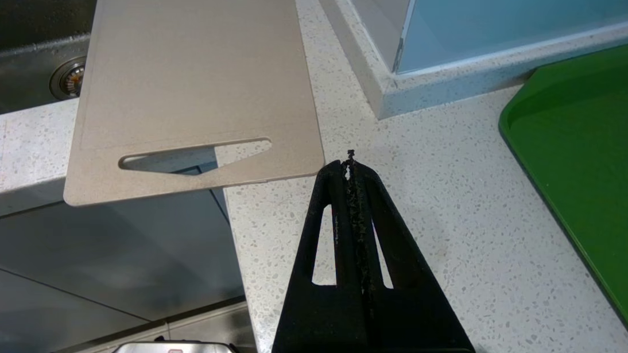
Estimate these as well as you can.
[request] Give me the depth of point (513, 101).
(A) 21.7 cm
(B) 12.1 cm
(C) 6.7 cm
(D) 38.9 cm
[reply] (D) 38.9 cm
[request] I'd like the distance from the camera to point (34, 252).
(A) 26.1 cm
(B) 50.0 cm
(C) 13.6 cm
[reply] (B) 50.0 cm
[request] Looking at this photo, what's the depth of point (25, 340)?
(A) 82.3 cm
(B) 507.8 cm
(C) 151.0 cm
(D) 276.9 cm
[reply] (A) 82.3 cm
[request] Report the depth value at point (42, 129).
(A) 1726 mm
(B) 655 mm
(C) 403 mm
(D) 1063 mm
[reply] (C) 403 mm
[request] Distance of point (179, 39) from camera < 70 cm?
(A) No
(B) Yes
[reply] (B) Yes
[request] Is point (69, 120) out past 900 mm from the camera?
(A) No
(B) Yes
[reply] (A) No
